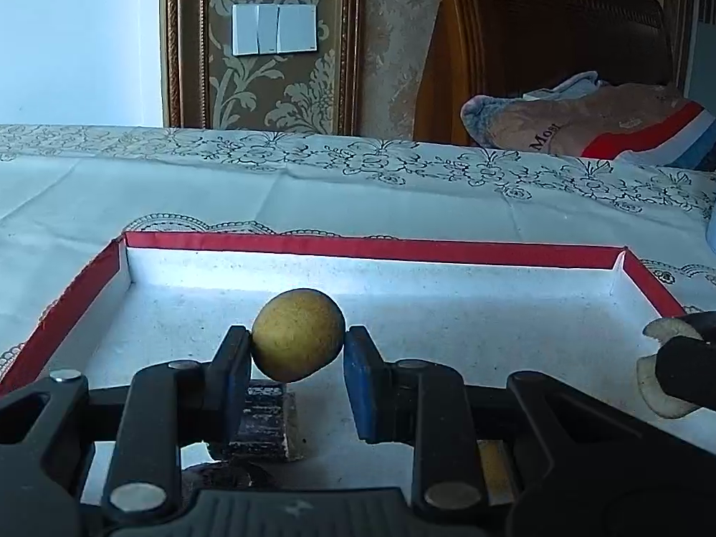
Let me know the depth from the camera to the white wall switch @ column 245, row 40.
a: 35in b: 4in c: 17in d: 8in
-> a
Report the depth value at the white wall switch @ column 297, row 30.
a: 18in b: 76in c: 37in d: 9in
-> c
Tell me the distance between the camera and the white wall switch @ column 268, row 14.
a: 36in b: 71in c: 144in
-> a
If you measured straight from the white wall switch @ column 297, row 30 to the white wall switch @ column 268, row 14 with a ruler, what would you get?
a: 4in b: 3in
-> b
